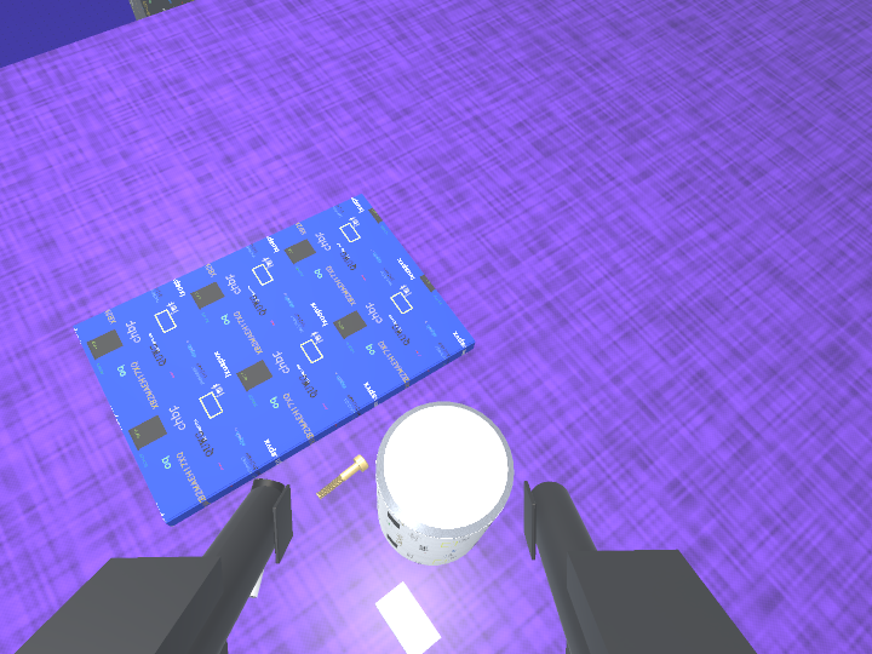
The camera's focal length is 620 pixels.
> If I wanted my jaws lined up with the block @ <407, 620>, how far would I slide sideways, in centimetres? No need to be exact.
Left 1 cm
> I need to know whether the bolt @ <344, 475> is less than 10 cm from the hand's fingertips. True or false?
False
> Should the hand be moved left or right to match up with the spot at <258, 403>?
Left
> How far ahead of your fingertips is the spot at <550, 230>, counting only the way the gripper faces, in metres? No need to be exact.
About 0.39 m
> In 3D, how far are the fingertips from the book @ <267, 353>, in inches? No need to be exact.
About 12 in
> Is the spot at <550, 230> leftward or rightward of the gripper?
Right
